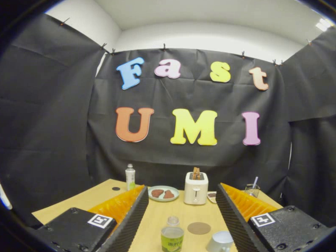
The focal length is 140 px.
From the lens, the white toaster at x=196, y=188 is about 23.6 inches away.
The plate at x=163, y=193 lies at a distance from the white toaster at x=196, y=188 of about 9.7 inches.
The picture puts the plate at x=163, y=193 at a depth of 28.8 inches.
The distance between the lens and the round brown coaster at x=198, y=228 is 14.2 inches.
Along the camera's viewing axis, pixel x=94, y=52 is 37.2 inches out.
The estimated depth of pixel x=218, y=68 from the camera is 41.8 inches.
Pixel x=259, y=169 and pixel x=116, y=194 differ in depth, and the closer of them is pixel x=116, y=194.
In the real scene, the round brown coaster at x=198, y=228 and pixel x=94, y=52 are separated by 62.5 inches, point to point.
